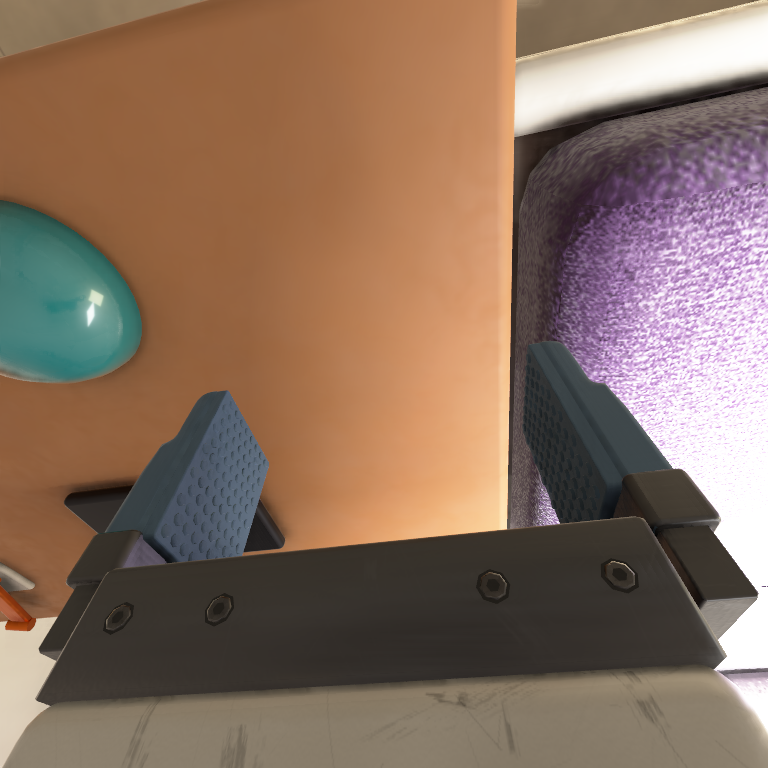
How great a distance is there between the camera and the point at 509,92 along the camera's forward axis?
0.18m

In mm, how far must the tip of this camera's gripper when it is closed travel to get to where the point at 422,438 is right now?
200

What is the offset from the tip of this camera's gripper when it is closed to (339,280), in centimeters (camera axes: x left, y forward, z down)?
(2.7, 10.7, -7.4)

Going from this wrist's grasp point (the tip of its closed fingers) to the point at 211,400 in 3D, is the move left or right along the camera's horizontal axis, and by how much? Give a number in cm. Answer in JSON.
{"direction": "left", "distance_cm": 5.4}

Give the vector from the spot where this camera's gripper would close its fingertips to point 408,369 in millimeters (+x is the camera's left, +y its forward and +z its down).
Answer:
(-19, 149, -20)

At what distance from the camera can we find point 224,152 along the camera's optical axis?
195mm

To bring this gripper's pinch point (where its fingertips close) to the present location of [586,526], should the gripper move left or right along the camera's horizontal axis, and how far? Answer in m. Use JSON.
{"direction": "right", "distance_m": 0.033}

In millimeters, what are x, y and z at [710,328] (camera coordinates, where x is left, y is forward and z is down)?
(-378, 441, -64)

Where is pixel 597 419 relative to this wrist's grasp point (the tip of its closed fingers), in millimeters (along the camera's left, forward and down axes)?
(-48, -46, -1)

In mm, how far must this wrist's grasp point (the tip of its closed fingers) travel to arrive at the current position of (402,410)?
175

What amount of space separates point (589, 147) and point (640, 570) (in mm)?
520

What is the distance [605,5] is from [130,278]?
0.99m

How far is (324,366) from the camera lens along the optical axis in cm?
27.8

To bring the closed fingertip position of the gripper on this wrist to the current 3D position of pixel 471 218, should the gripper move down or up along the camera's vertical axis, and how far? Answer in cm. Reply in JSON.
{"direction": "up", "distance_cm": 10.3}

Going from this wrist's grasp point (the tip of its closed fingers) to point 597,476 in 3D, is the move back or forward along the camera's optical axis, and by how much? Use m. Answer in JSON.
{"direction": "back", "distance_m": 0.053}

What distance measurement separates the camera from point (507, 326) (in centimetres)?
26.1

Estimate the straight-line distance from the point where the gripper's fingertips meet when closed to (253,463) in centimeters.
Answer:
4.9

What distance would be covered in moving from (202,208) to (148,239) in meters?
0.04

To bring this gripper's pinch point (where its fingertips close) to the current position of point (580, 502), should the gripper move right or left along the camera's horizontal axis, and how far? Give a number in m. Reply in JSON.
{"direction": "right", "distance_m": 0.046}

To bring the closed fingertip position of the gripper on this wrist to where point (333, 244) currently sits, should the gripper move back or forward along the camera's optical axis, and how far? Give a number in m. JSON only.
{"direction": "forward", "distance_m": 0.093}
